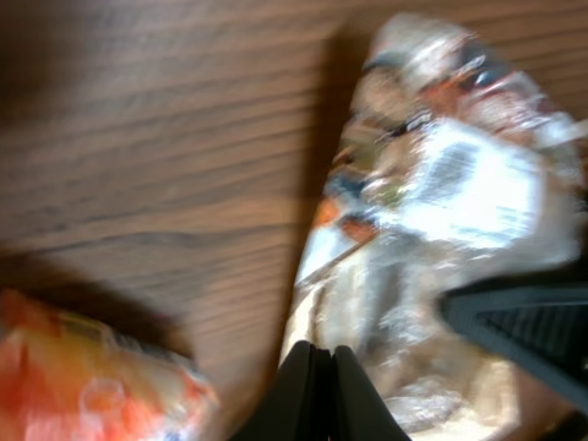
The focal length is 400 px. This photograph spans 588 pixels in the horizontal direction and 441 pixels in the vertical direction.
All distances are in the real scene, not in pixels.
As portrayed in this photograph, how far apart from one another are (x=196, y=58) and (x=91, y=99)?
0.031 metres

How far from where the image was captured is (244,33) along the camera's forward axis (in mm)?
122

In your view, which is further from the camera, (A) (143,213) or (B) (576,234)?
(B) (576,234)

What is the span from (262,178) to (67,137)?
0.197ft

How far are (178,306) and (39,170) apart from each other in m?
0.063

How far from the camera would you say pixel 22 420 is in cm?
10.6

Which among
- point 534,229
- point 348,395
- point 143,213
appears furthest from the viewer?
point 534,229

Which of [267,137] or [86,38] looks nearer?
[86,38]

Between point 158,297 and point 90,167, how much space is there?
50mm

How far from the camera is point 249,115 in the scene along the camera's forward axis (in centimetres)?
13.2

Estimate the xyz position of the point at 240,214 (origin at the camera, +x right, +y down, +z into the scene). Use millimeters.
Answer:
(-19, -2, 145)

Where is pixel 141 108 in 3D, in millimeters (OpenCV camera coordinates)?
(-43, -32, 117)

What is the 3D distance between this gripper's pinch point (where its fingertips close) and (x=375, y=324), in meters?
0.075

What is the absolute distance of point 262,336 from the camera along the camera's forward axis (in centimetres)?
17.2

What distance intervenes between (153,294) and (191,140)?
2.16 inches

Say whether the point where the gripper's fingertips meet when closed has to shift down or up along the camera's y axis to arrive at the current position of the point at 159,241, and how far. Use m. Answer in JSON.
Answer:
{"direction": "up", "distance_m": 0.027}

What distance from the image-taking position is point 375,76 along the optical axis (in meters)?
0.129

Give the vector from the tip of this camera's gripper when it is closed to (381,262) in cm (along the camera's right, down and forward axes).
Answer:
(2.8, -1.8, 5.7)

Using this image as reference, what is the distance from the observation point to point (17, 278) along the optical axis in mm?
118

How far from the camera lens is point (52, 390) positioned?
10.7 cm

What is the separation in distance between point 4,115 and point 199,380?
0.325ft

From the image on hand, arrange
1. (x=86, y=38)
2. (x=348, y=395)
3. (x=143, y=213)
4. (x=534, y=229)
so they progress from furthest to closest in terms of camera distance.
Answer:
(x=534, y=229) > (x=143, y=213) > (x=86, y=38) > (x=348, y=395)

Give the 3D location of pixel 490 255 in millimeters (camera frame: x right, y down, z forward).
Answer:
(78, 14, 153)

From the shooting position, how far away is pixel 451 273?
0.160 metres

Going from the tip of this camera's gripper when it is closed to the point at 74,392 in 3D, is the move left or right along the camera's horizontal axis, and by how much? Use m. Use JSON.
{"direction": "left", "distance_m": 0.065}

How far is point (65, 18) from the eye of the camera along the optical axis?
0.101 meters
